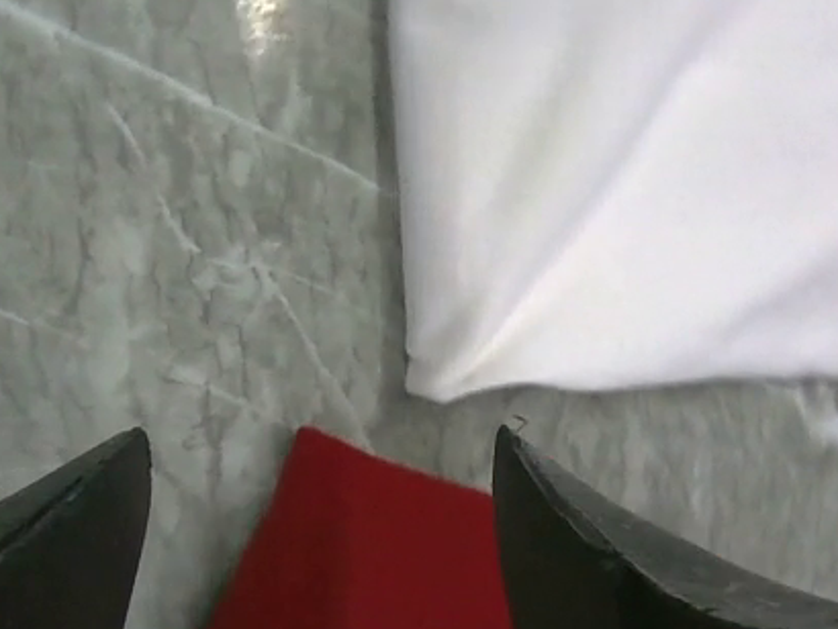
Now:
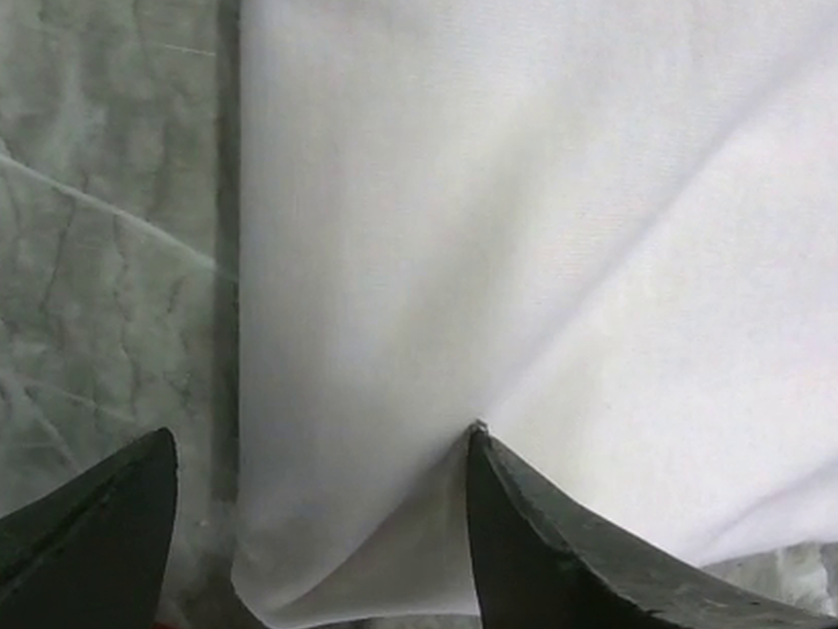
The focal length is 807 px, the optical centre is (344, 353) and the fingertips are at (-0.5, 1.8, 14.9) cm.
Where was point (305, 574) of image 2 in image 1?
[460, 360]
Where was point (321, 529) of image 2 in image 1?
[466, 331]
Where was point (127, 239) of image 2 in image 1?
[326, 173]
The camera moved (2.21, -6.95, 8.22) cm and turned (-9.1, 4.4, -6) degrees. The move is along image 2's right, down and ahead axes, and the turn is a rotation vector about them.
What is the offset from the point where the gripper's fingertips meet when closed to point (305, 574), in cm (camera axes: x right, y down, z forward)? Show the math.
In image 1: (460, 360)
Lens distortion: small
With the camera's turn undone = (460, 360) rotated by (9.1, -4.4, 6) degrees = (404, 240)
Parallax in y = 240 - 574 = -334 px
Pixels from centre = 240 - 353 = -113 px
Depth = (focal length * move down - pixels from centre * move ahead) / parallax = (807 * (-6.95) - (-113) * 8.22) / (-334) = (-5608.65 - (-928.86)) / (-334) = -4679.79 / (-334) = 14.0 cm
Right of the camera = (x - centre x) * depth / focal length = (305 - 344) * 14.0 / 807 = -0.7 cm
Down from the camera = (y - centre y) * depth / focal length = (574 - 353) * 14.0 / 807 = 3.8 cm
Offset = (right, down, depth) - fingertips = (-0.7, 3.8, 14.0) - (-0.5, 1.8, 14.9) = (-0.2, 2.0, -0.9) cm
Between the fingers? yes
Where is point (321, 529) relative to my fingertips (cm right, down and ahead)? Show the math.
In image 1: (466, 331)
Lens distortion: small
With the camera's turn undone = (466, 331) rotated by (9.1, -4.4, 6) degrees = (413, 212)
Parallax in y = 212 - 529 = -317 px
Pixels from centre = 212 - 353 = -141 px
Depth = (focal length * move down - pixels from centre * move ahead) / parallax = (807 * (-6.95) - (-141) * 8.22) / (-317) = (-5608.65 - (-1159.02)) / (-317) = -4449.63 / (-317) = 14.0 cm
Right of the camera = (x - centre x) * depth / focal length = (321 - 344) * 14.0 / 807 = -0.4 cm
Down from the camera = (y - centre y) * depth / focal length = (529 - 353) * 14.0 / 807 = 3.1 cm
Offset = (right, down, depth) - fingertips = (-0.4, 3.1, 14.0) - (-0.5, 1.8, 14.9) = (0.1, 1.3, -0.9) cm
Between the fingers? yes
